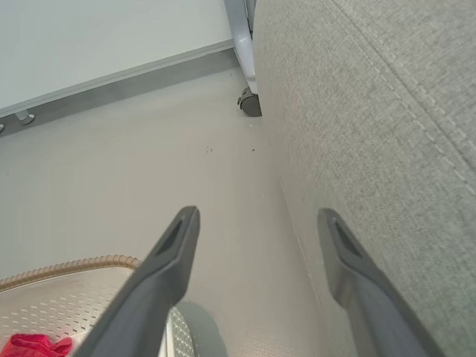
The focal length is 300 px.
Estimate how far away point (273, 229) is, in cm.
45.9
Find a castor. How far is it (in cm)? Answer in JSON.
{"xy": [250, 103], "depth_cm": 60.1}
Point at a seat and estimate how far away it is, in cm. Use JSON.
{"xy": [434, 126], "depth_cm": 11.0}
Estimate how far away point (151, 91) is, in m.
0.745
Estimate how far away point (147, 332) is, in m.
0.069
